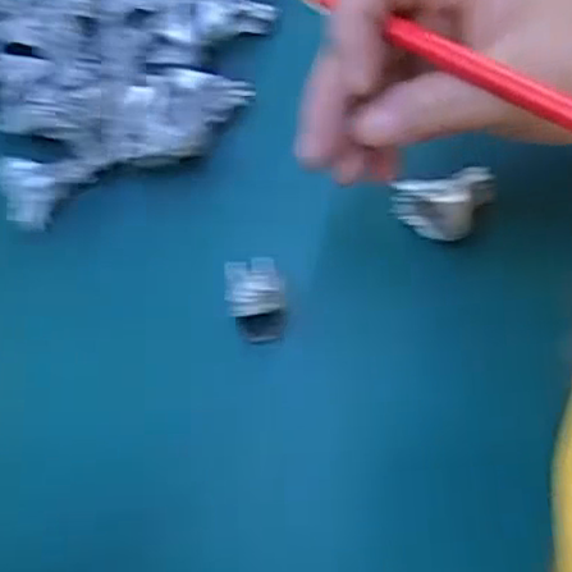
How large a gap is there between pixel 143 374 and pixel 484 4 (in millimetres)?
219

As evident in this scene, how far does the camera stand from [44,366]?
38.2cm

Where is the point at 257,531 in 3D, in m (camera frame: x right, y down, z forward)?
(-0.012, 0.108, 0.388)

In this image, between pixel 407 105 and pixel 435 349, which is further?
pixel 435 349

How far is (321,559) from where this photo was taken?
385 mm

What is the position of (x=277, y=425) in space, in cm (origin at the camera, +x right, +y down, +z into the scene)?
(-0.4, 6.3, 39.7)

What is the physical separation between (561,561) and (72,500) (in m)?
0.209

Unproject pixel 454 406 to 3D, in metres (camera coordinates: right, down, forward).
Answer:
(0.076, 0.054, 0.390)

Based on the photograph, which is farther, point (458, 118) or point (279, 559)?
point (279, 559)

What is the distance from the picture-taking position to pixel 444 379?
0.391 meters

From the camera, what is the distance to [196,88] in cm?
37.9

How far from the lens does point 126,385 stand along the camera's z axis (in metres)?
0.389

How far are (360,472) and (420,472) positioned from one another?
0.027 meters

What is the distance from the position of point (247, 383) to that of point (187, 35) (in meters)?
0.164

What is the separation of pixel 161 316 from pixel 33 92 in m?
0.117

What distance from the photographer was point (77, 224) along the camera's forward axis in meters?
0.385

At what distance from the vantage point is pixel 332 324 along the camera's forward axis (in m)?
0.396

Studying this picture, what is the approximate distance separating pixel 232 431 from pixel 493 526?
12.2 centimetres

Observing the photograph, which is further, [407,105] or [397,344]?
[397,344]

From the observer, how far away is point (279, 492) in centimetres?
39.2

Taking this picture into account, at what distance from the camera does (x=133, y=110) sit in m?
0.376
